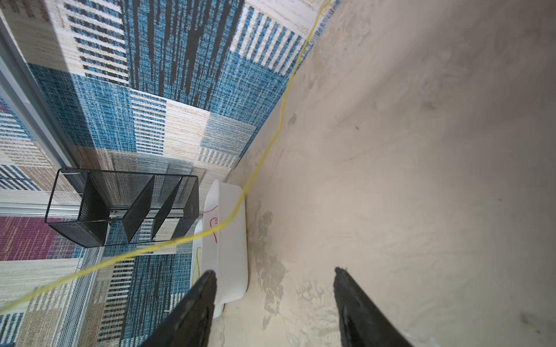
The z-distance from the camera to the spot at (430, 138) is 14.3 cm.
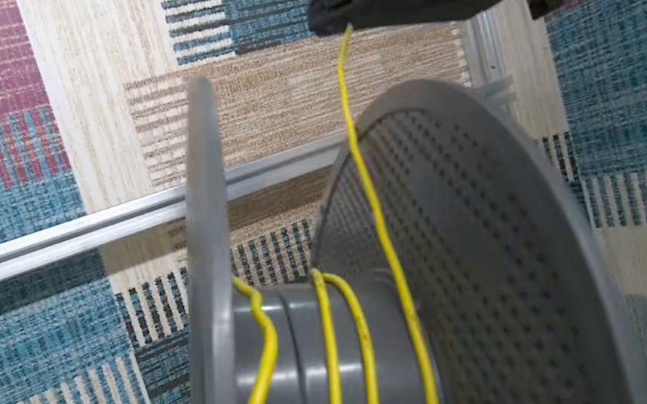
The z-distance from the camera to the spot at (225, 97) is 57.9 cm.
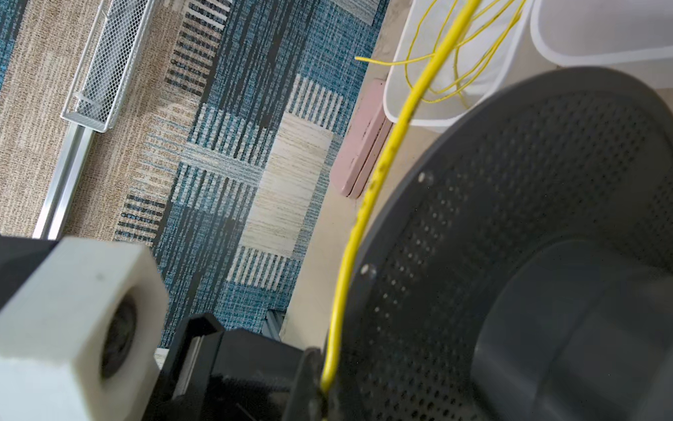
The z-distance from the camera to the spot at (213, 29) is 53.5 cm.
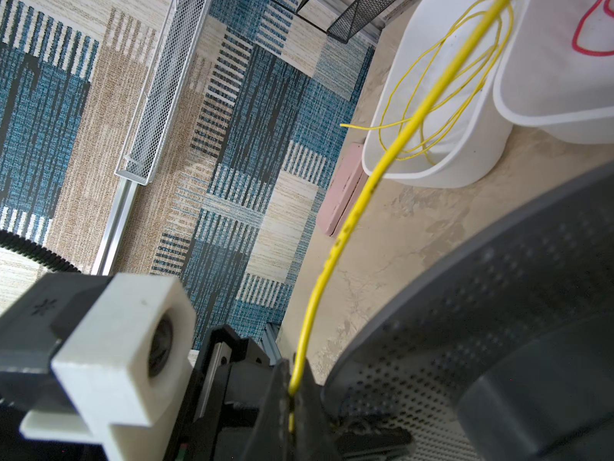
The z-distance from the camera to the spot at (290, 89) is 59.5 cm.
